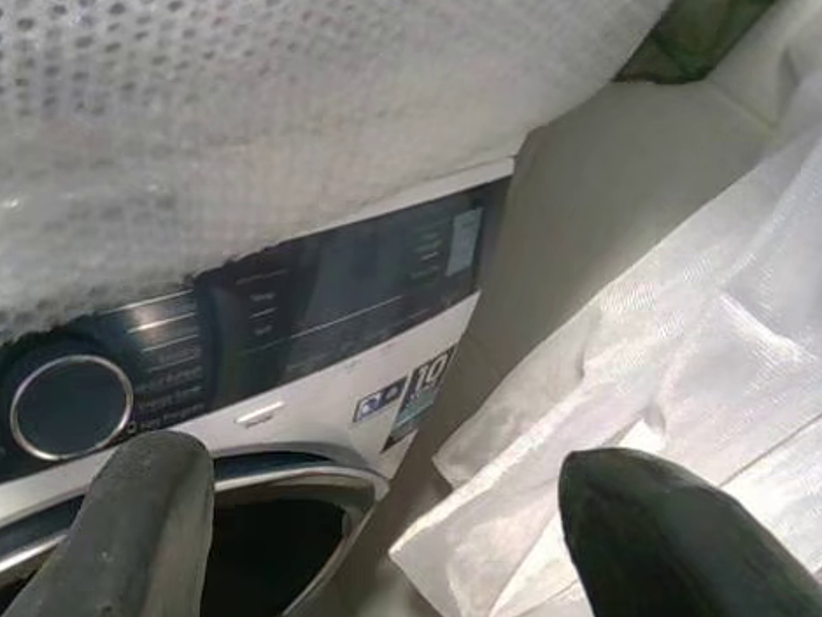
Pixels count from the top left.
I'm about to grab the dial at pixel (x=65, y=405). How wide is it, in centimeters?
Best guess: 4.9 centimetres.
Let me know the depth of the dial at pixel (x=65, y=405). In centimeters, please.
It's about 28.1 centimetres away.
